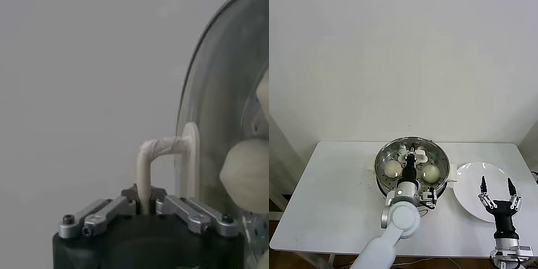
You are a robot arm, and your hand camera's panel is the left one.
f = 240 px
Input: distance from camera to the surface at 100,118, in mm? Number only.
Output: 475
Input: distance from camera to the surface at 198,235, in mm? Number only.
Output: 150
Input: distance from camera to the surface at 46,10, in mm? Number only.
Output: 446
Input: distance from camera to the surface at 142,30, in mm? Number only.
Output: 470
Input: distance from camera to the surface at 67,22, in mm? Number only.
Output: 453
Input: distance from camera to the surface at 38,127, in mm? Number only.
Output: 463
